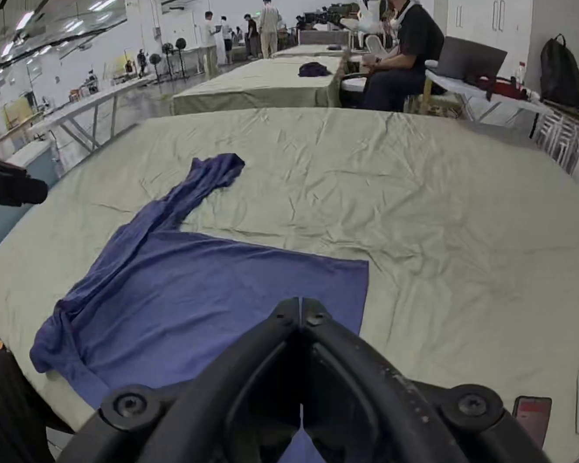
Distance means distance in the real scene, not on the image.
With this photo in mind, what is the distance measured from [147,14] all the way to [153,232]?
841.9cm

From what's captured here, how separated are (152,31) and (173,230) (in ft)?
26.70

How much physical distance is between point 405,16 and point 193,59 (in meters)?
6.29

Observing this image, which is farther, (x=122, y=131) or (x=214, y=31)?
(x=214, y=31)

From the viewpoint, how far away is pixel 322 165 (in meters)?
0.61

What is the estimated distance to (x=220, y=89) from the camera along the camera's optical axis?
1.41m

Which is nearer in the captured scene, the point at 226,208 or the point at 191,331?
the point at 191,331

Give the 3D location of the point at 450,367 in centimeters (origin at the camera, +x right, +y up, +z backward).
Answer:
(20.6, -19.1, -25.5)

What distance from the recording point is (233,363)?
2.75 inches

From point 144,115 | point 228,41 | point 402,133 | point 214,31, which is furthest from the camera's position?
point 228,41

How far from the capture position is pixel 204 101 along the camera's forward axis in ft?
4.76

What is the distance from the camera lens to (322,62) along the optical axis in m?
2.10

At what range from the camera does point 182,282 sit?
0.40m

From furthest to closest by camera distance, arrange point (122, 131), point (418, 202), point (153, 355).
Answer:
point (122, 131) > point (418, 202) > point (153, 355)

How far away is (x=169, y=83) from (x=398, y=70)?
610.4 centimetres

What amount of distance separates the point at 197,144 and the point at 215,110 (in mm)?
881

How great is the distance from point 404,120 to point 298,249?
2.367 feet

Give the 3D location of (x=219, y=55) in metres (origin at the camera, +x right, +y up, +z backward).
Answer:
(-1.975, 4.589, -5.296)

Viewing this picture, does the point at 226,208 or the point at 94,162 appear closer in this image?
the point at 226,208

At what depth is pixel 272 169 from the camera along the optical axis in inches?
24.23

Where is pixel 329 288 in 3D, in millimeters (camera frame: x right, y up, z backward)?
(60, -88, -371)

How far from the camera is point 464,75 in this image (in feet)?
2.54

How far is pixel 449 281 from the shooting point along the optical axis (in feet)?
1.13
